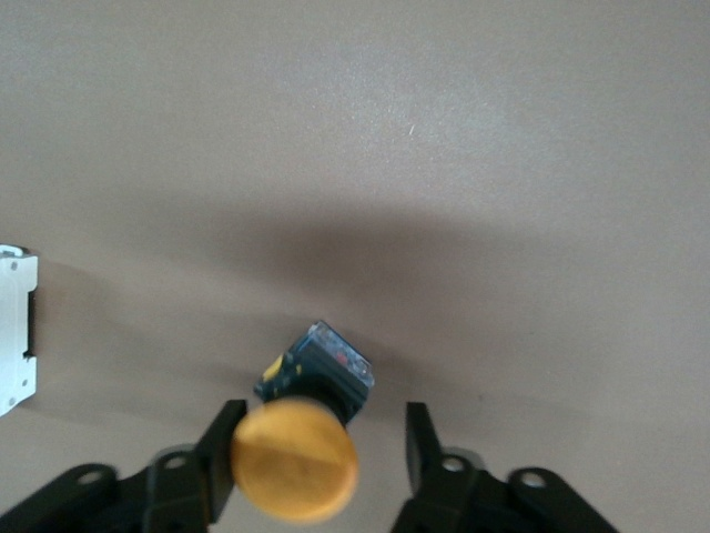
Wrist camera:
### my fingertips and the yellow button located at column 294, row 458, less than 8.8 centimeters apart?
yes

